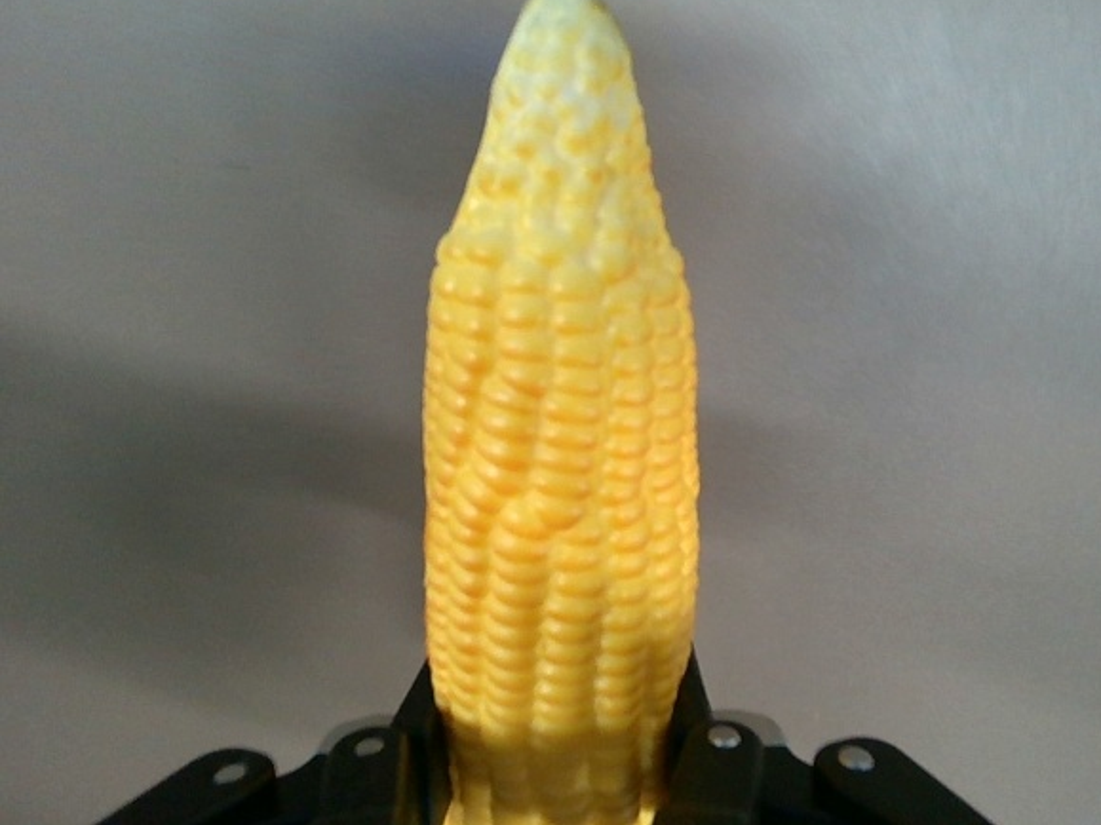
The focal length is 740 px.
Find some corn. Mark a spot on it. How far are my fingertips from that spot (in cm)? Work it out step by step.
Where the fingertips would meet: pixel (564, 671), depth ≈ 16.4 cm
Corn: pixel (560, 396), depth ≈ 10.2 cm
Ahead = object depth - fingertip depth = 10.2 - 16.4 = -6.2 cm
Right of the fingertips ≈ 0.3 cm
Down from the fingertips ≈ -6.1 cm
Total distance = √(ahead² + right² + down²) = √((-6.2)² + 0.3² + (-6.1)²) = 8.7 cm
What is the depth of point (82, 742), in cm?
28.9
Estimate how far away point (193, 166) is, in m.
0.195
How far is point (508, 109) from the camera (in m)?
0.102
